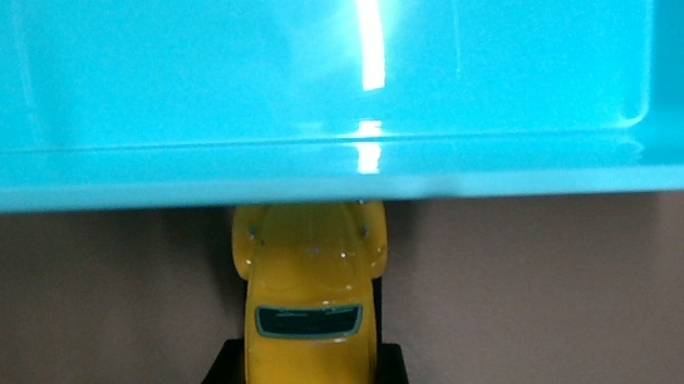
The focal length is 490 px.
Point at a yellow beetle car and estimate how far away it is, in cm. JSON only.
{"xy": [311, 373], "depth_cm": 13.4}
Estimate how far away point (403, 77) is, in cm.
17.5
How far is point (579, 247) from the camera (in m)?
0.19
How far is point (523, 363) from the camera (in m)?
0.19
